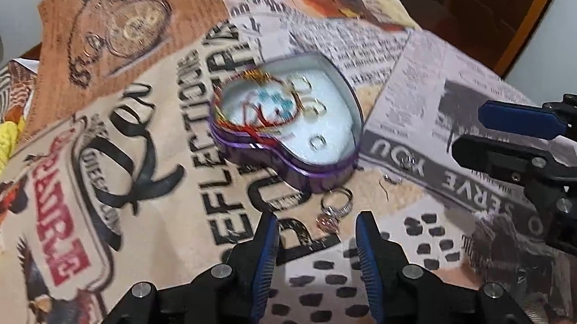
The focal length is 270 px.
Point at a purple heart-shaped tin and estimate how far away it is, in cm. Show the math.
Position in the image: (288, 127)
Edges: (224, 155), (358, 101)
Size in the image = √((358 - 224)² + (155 - 101)²) = 144 px
Actual size ≈ 9.7 cm
Depth = focal length · actual size / size in the image = 270 · 9.7 / 144 = 18.2 cm
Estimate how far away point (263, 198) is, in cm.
16.3
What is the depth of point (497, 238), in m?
0.151
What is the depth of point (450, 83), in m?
0.248
